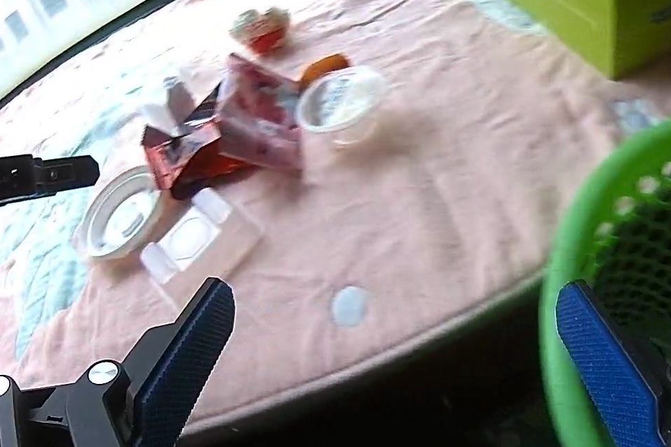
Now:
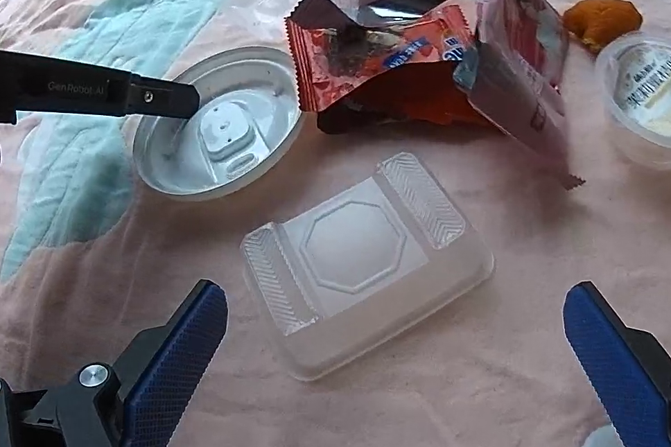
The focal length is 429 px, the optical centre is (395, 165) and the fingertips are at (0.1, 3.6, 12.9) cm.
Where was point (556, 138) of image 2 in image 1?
[282, 154]
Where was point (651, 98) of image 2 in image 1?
[335, 108]
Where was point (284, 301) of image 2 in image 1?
[161, 272]
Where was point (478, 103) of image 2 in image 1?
[229, 153]
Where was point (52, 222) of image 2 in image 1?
[43, 309]
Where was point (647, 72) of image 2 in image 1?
[331, 95]
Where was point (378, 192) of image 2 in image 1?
[196, 211]
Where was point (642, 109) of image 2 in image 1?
[331, 118]
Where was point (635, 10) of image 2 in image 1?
[343, 57]
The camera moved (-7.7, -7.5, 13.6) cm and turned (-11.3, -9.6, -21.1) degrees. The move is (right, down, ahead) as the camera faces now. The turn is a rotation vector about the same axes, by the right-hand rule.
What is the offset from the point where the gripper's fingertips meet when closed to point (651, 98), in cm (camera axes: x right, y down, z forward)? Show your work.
Same point in image 1: (335, 108)
Lens distortion: too large to triangulate
Depth by eye ≈ 16.1 cm
Right of the camera ≈ 11.2 cm
Down from the camera ≈ -3.0 cm
Offset = (right, down, depth) - fingertips = (11.2, -3.0, 16.1) - (0.1, 3.6, 12.9) = (11.1, -6.6, 3.2) cm
Between the fingers? no
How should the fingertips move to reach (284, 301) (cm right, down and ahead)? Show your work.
Same point in image 1: (161, 272)
Lens distortion: noticeable, but triangulation still works here
Corrected for the turn = (161, 272) rotated by (11.3, 9.6, 21.1) degrees = (242, 112)
Disparity in y = 112 - 301 = -189 px
Pixels from centre = 112 - 165 = -53 px
Depth = (focal length · move down - pixels from centre · move ahead) / disparity = (429 · (-7.5) - (-53) · 13.6) / (-189) = (-3217.5 - (-720.8)) / (-189) = -2496.7 / (-189) = 13.2 cm
Right of the camera ≈ -3.6 cm
Down from the camera ≈ 4.5 cm
Offset = (right, down, depth) - fingertips = (-3.6, 4.5, 13.2) - (0.1, 3.6, 12.9) = (-3.7, 0.9, 0.3) cm
Between the fingers? maybe
